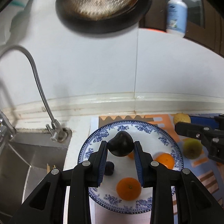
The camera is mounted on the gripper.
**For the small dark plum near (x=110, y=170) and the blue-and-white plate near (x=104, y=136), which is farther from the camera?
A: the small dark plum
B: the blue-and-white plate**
B

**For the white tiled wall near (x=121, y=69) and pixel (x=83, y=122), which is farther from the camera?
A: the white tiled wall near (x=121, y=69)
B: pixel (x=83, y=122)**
B

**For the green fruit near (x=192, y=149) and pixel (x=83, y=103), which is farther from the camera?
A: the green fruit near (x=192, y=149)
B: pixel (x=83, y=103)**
B

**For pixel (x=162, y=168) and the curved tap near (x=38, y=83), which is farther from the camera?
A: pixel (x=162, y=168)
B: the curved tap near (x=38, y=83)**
B

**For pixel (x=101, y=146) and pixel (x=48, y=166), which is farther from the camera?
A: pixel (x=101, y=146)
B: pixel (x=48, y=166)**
B

